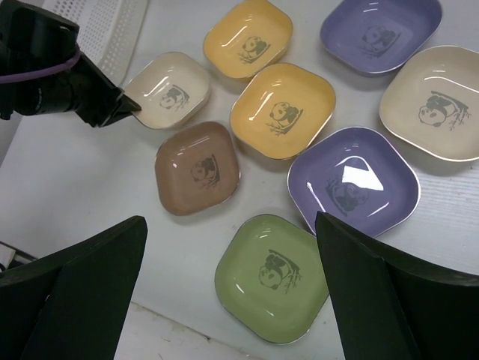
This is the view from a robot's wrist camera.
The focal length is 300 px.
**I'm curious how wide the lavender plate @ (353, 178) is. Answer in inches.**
5.6

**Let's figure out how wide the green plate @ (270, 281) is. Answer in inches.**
5.6

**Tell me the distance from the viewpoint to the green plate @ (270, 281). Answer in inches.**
16.0

